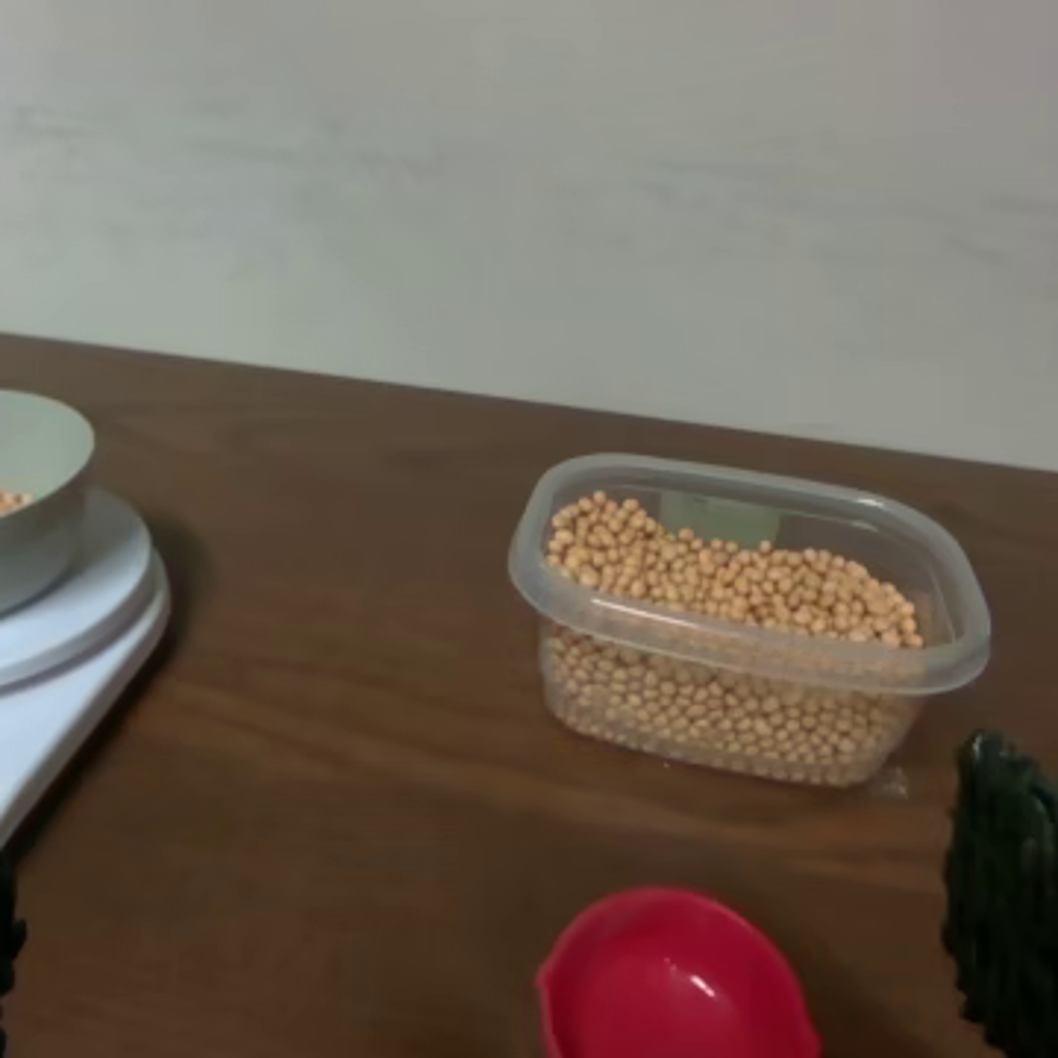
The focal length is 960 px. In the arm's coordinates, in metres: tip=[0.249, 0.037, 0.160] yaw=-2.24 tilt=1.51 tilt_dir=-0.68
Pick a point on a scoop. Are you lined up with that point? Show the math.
Scoop: pixel (665, 980)
Where the gripper would land if lowered straight down: below the image
Error right in the image ≈ 0.066 m
Error up in the image ≈ 0.100 m
Image right, in the arm's axes = (cos(yaw), sin(yaw)) = (cos(-2.24), sin(-2.24)) = (-0.620, -0.784)
Image up, in the arm's axes = (-sin(yaw), cos(yaw)) = (0.784, -0.620)
Move = error right × image right + error up × image up = 0.066 × (-0.620, -0.784) + 0.100 × (0.784, -0.620) = (0.037, -0.114) m
New position = tip + move = (0.249, 0.037) + (0.037, -0.114) = (0.286, -0.077) m
Length of the move = √(0.037² + (-0.114)²) = 0.120 m
Lined up (within 0.02 m)? 0.120 ≥ 0.02, so no
